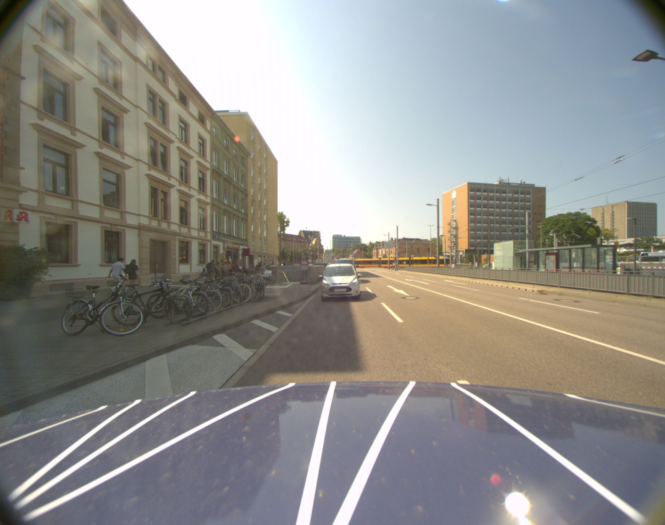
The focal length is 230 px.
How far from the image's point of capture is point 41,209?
10.3m

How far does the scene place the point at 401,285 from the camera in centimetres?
1632

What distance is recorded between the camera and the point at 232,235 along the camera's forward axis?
28309mm

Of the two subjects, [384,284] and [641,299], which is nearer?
[641,299]

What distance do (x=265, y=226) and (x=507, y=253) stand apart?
120ft

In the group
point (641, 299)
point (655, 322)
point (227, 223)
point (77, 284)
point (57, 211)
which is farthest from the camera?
point (227, 223)

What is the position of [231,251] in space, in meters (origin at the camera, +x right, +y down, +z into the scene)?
(-13.94, -1.84, 31.69)

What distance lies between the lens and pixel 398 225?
47.5 meters

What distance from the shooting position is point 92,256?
1247 cm

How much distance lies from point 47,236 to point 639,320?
22350 millimetres

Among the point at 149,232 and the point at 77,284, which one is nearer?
the point at 77,284

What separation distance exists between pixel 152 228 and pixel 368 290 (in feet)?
50.0

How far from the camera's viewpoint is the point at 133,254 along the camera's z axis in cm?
1487

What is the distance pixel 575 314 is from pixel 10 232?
2064 centimetres

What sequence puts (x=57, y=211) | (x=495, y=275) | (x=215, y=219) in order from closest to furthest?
1. (x=57, y=211)
2. (x=495, y=275)
3. (x=215, y=219)

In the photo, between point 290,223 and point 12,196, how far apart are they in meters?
56.7

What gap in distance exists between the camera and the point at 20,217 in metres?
9.12

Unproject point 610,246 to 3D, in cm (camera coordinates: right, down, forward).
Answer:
(2237, -150, 1891)

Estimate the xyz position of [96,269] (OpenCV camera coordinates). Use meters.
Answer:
(-12.85, 0.25, 12.65)

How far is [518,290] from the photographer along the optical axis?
45.9 ft

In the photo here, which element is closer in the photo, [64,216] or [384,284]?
[64,216]

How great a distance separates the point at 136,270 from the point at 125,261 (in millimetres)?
3977

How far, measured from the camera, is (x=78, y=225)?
11.8 m
